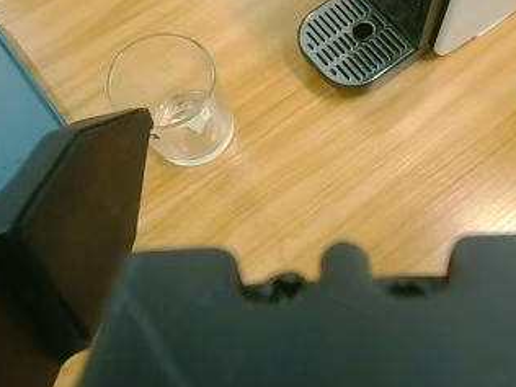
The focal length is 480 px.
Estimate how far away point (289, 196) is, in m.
0.377
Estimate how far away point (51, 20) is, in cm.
43.3
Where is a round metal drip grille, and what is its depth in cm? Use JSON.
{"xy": [346, 40], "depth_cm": 40.1}
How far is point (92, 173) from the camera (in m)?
0.092
